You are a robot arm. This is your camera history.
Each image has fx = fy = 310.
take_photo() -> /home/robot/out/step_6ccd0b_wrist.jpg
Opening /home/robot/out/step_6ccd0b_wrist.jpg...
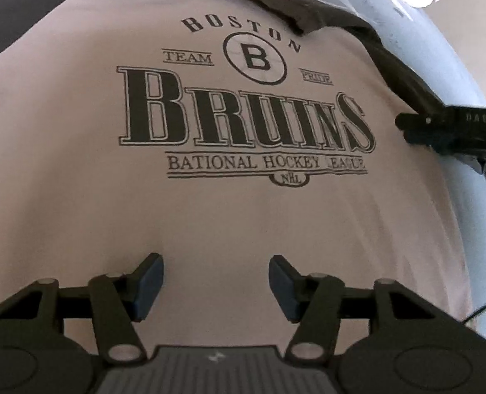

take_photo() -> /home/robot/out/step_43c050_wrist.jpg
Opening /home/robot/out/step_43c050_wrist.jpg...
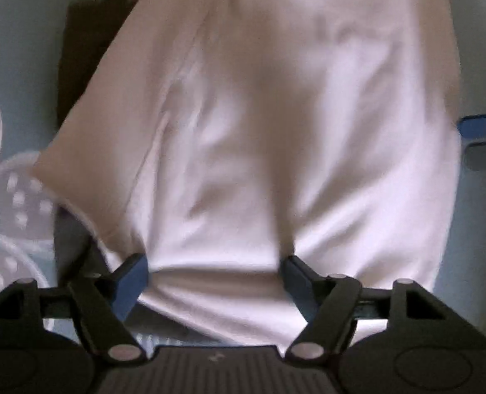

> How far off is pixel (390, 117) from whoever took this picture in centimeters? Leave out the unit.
17.0
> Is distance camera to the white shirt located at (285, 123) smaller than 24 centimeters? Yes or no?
Yes
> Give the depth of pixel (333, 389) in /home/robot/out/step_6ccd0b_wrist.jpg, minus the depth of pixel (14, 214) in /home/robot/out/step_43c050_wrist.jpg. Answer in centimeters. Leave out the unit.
-9.6
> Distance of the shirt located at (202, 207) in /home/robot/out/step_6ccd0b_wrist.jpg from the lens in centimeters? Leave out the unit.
18.0
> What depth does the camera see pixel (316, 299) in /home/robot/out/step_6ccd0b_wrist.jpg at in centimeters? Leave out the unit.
8.5
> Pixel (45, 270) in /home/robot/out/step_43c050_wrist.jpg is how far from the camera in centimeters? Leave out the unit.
15.0
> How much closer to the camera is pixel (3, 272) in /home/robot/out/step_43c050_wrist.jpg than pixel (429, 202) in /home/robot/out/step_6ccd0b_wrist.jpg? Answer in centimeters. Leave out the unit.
13.9
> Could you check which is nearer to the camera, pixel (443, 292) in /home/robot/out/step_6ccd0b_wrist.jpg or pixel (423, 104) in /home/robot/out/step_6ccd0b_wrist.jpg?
pixel (443, 292) in /home/robot/out/step_6ccd0b_wrist.jpg
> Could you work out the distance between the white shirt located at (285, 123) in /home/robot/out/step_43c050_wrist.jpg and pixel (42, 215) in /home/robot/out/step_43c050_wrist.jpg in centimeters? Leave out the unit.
14.5
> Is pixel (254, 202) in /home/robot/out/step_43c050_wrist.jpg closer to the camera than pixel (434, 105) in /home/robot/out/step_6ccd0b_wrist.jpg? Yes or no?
Yes
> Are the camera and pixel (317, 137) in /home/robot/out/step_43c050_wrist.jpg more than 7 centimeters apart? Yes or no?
Yes
